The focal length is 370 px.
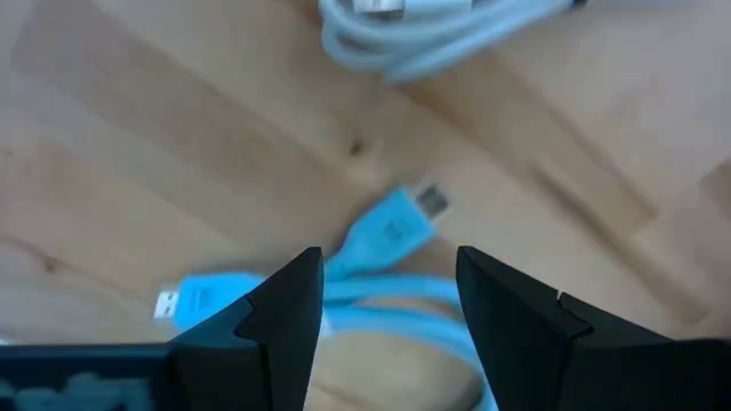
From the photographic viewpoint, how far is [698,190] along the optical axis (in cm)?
13.8

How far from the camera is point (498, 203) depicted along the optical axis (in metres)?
0.136

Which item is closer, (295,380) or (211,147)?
(295,380)

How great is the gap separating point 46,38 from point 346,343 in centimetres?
14.9

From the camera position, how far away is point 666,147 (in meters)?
0.129

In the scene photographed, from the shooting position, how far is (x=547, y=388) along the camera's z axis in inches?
2.55

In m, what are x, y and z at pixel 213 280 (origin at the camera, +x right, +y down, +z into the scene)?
(-0.057, 0.029, 0.140)

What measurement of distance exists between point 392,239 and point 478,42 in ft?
0.221

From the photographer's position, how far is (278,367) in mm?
65

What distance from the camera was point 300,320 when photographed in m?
0.078

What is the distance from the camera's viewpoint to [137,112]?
0.375 ft

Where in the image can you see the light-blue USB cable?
[388, 233]

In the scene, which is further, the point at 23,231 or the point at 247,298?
the point at 23,231

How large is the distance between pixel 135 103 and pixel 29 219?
0.204ft

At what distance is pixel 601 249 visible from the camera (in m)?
0.148

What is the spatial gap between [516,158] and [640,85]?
0.044 m

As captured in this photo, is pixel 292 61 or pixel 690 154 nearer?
pixel 292 61

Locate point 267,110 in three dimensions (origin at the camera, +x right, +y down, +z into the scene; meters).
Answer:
(-0.030, -0.029, 0.116)
